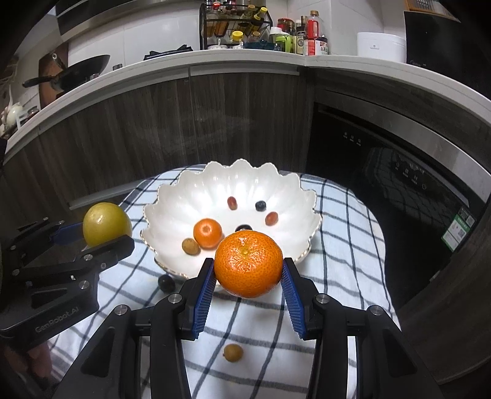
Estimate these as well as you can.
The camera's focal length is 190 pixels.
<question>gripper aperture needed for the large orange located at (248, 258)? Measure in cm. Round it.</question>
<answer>About 4cm.</answer>
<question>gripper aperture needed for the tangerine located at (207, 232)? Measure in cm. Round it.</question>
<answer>About 5cm.</answer>
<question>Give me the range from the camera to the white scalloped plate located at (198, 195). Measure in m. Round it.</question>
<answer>I'd say 0.38m.</answer>
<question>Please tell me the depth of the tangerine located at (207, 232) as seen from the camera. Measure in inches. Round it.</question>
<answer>11in or so.</answer>
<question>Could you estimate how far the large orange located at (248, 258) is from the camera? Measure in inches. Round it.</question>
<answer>Maybe 4in.</answer>
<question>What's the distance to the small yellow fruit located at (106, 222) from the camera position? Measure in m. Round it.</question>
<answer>I'd estimate 0.12m.</answer>
